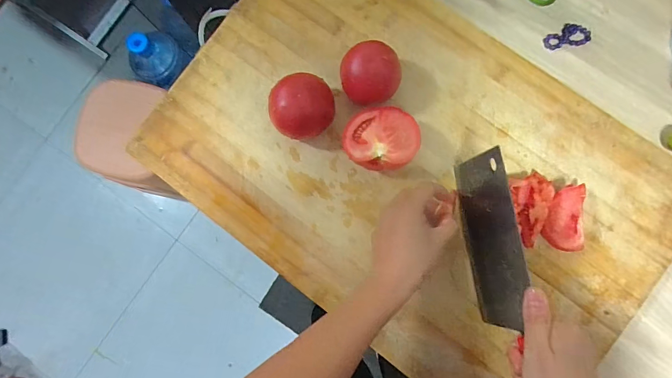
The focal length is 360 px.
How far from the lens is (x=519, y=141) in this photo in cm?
40.8

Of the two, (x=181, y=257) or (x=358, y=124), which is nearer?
(x=358, y=124)

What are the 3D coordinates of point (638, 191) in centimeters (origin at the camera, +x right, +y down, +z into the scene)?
(32.9, 0.3, 39.7)

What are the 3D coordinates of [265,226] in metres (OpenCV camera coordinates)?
(-0.080, 0.043, 0.416)

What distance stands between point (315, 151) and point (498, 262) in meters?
0.224

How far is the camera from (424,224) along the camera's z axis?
339mm

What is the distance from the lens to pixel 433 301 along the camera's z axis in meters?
0.400

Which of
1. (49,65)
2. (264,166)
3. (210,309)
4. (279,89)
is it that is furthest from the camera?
(49,65)

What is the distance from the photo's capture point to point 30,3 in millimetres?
1214

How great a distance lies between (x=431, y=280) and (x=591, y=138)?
0.775ft

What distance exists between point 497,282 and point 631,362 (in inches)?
8.00

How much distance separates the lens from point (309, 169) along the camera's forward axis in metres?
0.422

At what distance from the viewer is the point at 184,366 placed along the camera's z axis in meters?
1.197

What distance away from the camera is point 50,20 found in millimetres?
1239

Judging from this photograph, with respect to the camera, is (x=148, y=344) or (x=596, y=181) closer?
(x=596, y=181)

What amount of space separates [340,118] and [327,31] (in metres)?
0.106

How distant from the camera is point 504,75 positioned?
417 mm

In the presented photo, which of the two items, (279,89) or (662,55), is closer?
(279,89)

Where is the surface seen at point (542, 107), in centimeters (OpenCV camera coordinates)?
(23.3, -9.2, 41.2)

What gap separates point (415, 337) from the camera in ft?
1.311

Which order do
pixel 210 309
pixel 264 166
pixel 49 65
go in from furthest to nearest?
pixel 49 65 > pixel 210 309 > pixel 264 166

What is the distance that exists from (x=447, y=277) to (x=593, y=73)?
0.980 ft

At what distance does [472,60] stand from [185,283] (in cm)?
111.5
